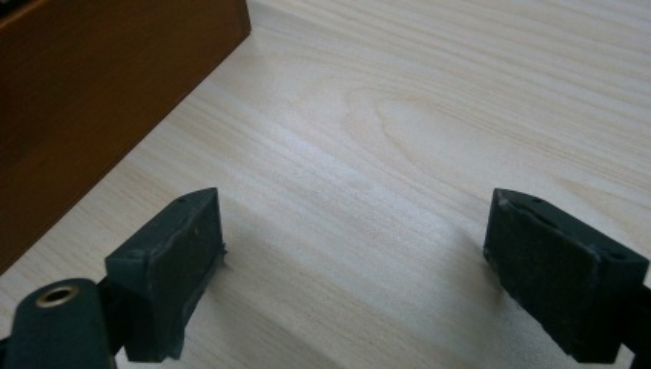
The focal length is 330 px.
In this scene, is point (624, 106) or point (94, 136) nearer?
point (94, 136)

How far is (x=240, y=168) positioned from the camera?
0.383ft

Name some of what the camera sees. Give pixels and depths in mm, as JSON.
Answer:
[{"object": "box", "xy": [100, 100], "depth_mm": 102}]

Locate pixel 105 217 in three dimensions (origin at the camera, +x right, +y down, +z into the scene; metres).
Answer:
(-0.071, 0.011, 0.108)

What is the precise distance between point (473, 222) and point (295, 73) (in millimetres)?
90

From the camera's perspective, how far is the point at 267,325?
0.092 metres

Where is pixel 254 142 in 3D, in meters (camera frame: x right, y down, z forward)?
(-0.026, -0.015, 0.122)

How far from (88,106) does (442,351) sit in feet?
0.402

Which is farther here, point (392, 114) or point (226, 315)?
point (392, 114)

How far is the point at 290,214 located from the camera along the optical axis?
0.108 meters

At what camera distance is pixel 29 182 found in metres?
0.094

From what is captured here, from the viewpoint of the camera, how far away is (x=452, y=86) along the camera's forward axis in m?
0.135

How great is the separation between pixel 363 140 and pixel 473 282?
5.9cm

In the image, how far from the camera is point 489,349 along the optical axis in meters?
0.088

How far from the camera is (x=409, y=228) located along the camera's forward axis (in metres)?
0.105

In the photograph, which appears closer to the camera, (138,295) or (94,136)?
(138,295)

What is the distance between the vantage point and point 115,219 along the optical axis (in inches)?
4.22

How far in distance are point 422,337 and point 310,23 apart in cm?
13.7
